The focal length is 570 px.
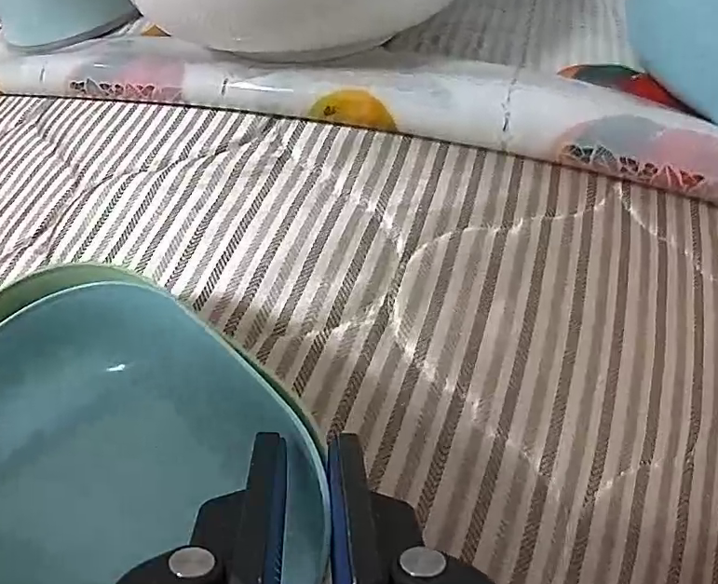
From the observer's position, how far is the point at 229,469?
134 millimetres

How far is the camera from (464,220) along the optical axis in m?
0.212

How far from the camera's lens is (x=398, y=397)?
17.4 cm

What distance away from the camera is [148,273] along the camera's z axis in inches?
8.16

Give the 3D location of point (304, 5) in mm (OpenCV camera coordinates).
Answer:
(-20, -114, 208)

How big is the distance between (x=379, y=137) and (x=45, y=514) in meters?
0.192

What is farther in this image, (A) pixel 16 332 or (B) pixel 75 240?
(B) pixel 75 240

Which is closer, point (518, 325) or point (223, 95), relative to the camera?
point (518, 325)

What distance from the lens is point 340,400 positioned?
17.4 cm

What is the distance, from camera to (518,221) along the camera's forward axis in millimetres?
211

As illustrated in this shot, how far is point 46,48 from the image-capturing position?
0.315 meters

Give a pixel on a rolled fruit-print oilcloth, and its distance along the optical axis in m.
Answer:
[388,101], 0.224 m

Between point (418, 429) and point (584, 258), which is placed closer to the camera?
point (418, 429)

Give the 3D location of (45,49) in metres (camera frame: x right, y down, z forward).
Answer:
(-0.204, -0.164, 0.315)

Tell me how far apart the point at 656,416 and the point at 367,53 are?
0.658ft

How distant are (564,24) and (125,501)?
0.319 m

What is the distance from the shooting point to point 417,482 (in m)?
0.158

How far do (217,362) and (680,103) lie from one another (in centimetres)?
24.7
